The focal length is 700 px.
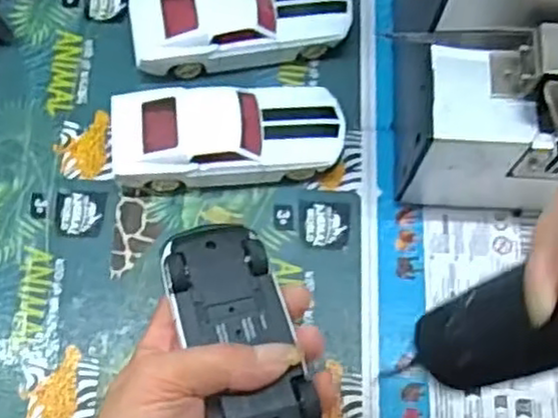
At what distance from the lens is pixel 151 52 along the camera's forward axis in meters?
0.413

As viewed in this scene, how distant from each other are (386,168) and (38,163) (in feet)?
0.670

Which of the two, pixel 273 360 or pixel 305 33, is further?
pixel 305 33

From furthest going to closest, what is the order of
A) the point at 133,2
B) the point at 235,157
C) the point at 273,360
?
the point at 133,2 → the point at 235,157 → the point at 273,360

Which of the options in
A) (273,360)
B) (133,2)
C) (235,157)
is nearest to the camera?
(273,360)

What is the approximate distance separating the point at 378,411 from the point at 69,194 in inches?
8.34

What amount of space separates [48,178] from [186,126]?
91 millimetres

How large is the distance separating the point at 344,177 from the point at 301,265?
0.061m

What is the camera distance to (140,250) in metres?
0.395

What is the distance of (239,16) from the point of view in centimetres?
41.5

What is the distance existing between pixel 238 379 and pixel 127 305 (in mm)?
106

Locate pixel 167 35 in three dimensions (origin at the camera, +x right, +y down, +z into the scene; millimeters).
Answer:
(-65, -100, 413)

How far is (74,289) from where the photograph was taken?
15.04 inches

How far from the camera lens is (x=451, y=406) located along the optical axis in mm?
369

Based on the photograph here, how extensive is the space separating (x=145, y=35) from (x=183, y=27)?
2.4cm

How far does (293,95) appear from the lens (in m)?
0.412

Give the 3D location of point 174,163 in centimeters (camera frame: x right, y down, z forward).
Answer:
(-5.7, -2.4, 38.3)

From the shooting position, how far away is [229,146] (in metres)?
0.384

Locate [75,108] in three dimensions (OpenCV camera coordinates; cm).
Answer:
(-12.4, -6.1, 42.5)

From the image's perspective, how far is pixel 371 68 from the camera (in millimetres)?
449

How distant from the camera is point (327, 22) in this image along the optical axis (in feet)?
1.429

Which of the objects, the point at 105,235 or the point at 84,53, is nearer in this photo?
the point at 105,235

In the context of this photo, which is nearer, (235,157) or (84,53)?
(235,157)
